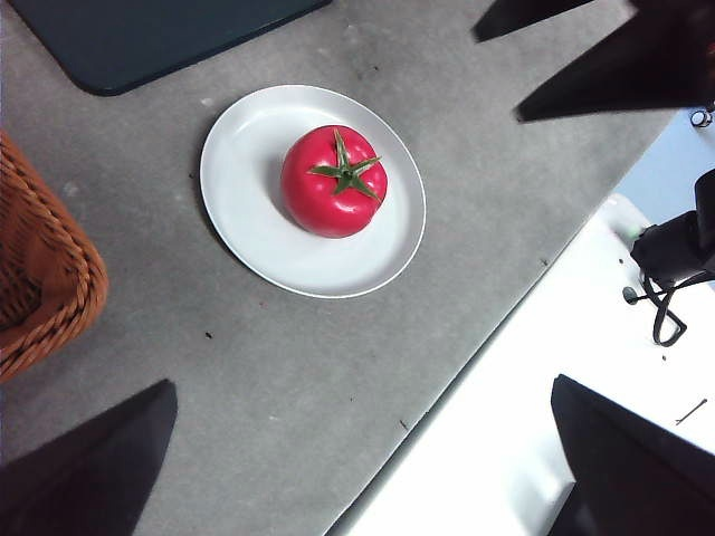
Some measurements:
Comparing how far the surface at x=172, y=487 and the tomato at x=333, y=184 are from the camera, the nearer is the surface at x=172, y=487.
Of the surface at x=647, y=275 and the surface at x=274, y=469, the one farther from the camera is the surface at x=647, y=275.
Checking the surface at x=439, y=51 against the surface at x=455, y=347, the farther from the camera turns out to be the surface at x=439, y=51.
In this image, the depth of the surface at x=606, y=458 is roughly 10 cm.
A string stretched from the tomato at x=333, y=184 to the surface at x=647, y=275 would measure 38 cm.
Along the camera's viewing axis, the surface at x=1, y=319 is 30 cm out.
